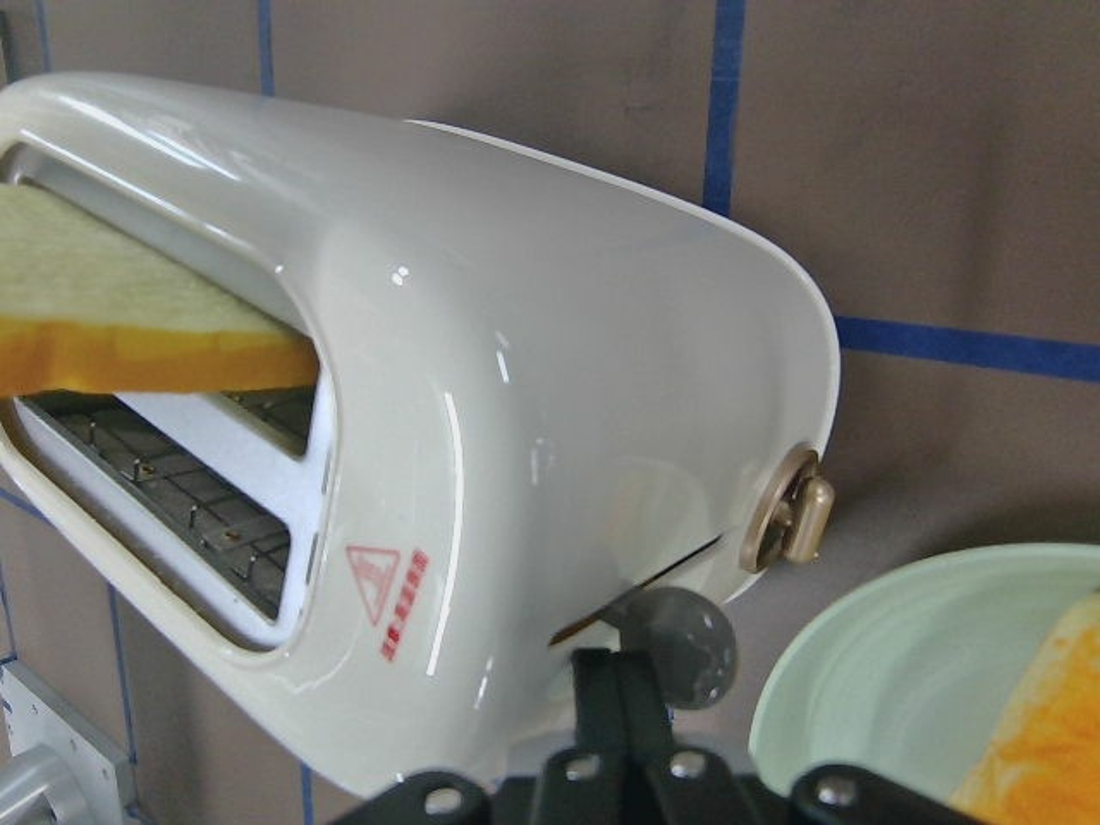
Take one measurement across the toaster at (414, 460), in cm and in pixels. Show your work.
True span ≈ 23.8 cm
Edge pixels: (16, 398), (819, 525)
Span in pixels = √((819 − 16)² + (525 − 398)²) = 813 px
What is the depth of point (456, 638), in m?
0.137
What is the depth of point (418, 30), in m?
0.327
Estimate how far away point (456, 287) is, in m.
0.132
